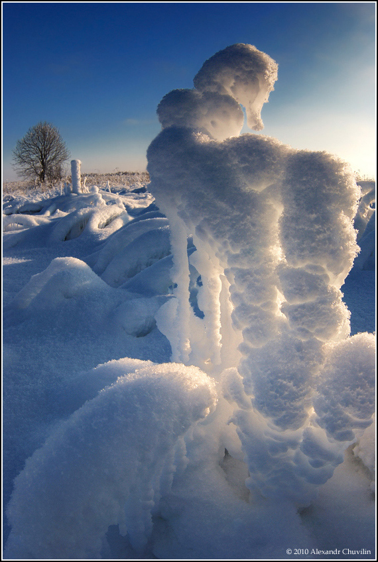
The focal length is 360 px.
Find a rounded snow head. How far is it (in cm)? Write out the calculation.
Position in the image: (240, 78)
Endpoints: (209, 58), (268, 97)
Span in pixels = sqrt((268 - 209)^2 + (97 - 58)^2) = 71 px
Physical span: about 14.3 cm
Depth = focal length * physical span / span in pixels = 360 * 14.3 / 71 = 72.5 cm
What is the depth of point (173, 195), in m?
0.74
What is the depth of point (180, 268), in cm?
84.0
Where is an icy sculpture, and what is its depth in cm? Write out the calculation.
Position in the image: (263, 276)
Endpoints: (213, 57), (310, 498)
Span in pixels = sqrt((310 - 213)^2 + (498 - 57)^2) = 452 px
Physical span: about 83.8 cm
Depth = focal length * physical span / span in pixels = 360 * 83.8 / 452 = 66.7 cm
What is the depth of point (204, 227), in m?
0.70
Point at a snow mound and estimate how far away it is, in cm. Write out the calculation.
Position in the image: (107, 464)
Endpoints: (18, 556), (199, 371)
Span in pixels = sqrt((199 - 18)^2 + (556 - 371)^2) = 259 px
Physical span: about 46.5 cm
Depth = focal length * physical span / span in pixels = 360 * 46.5 / 259 = 64.6 cm
